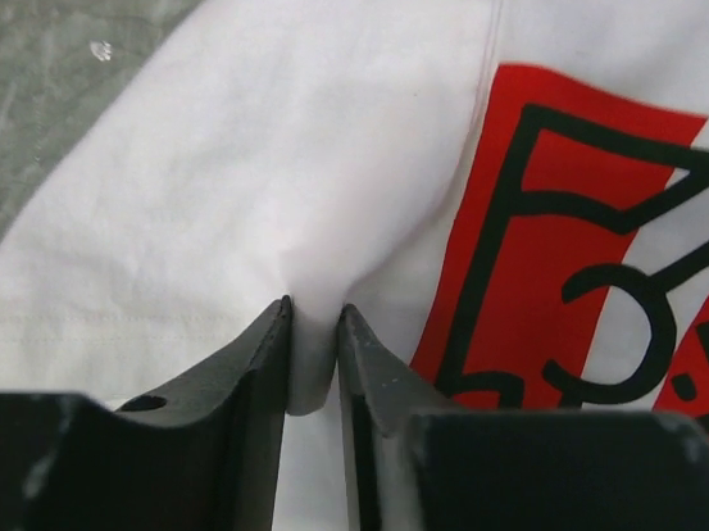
What is the distance between the camera and the surface at <389, 162>?
=> Approx. 15.7 centimetres.
Estimate the distance that separates the surface at <426, 375> and the surface at <644, 281>.
=> Approx. 7.4 centimetres.
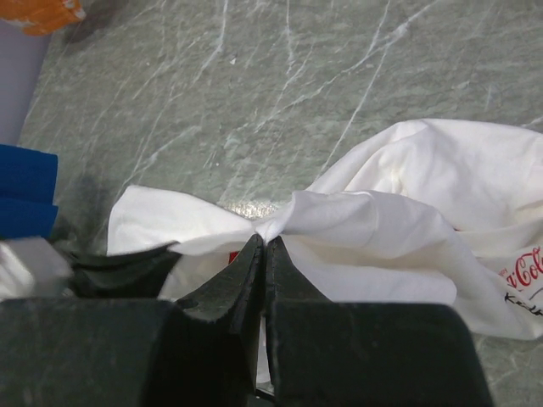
What is the distance between the camera and the surface at <329, 121>?
=> Approx. 40.2 centimetres.
Estimate the distance that separates the surface at <278, 157> and the surface at <73, 170>.
=> Approx. 39.7 centimetres.
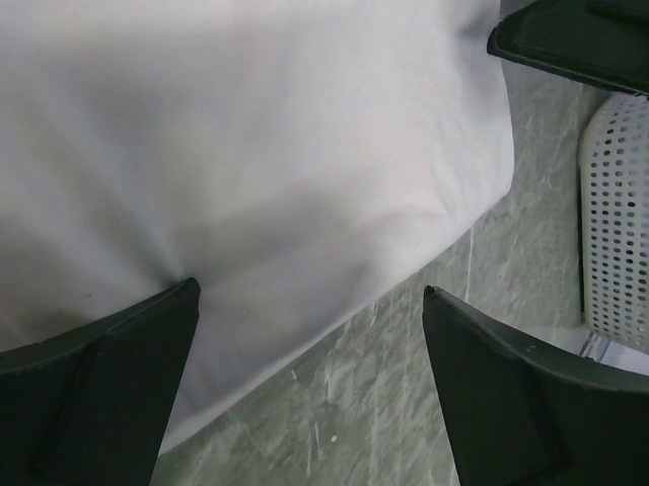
What is the distance between the camera and the surface at <151, 349>?
=> Approx. 11.3 centimetres.
Estimate the distance that separates the surface at <151, 349> and the surface at <279, 137>.
=> Approx. 9.4 centimetres.
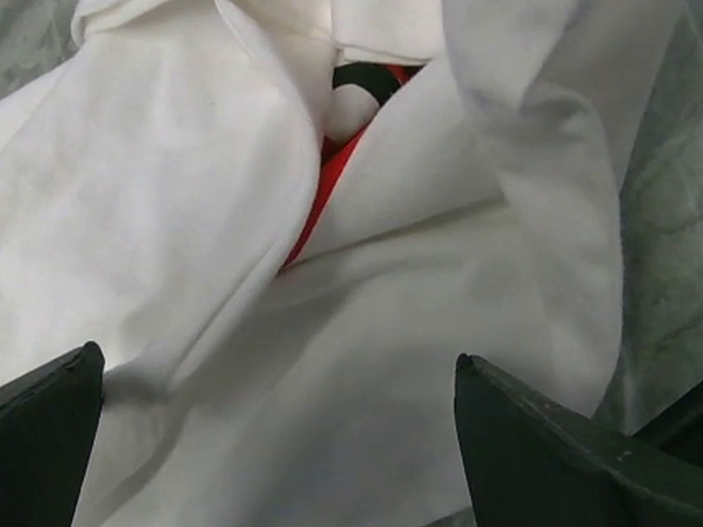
What is the distance between the camera and the surface at <529, 425>?
=> Approx. 10.2 centimetres.
Estimate the distance that separates the surface at <102, 494> and the surface at <540, 506>.
=> Approx. 12.5 centimetres.
